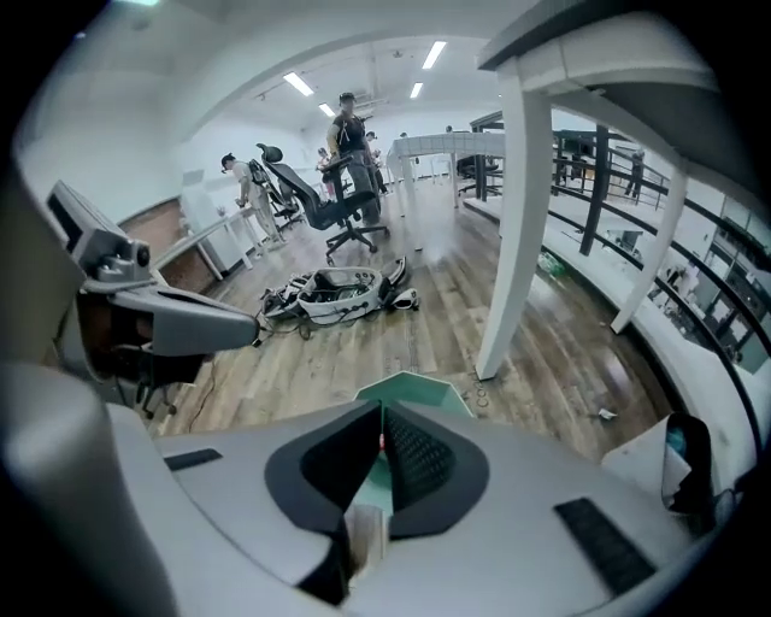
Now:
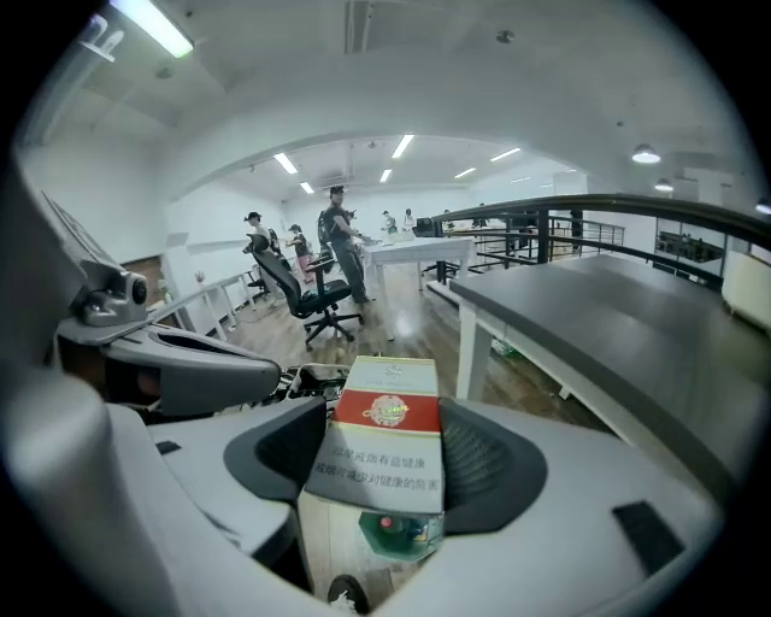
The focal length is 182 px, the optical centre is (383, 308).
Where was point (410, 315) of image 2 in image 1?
[442, 228]
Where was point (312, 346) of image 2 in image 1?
[333, 258]
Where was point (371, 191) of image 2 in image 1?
[402, 109]
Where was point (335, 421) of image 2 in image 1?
on the gripper
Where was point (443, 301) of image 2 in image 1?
[482, 217]
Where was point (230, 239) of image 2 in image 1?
hidden
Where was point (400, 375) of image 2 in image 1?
moved
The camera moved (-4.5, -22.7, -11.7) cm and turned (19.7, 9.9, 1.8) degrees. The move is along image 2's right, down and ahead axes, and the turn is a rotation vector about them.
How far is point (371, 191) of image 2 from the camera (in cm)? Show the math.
In image 1: (402, 109)
Lens distortion: too large to triangulate
Estimated depth: about 491.3 cm
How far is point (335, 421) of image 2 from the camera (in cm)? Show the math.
In image 1: it moves with the camera, so can't triangulate
Estimated depth: about 8.4 cm
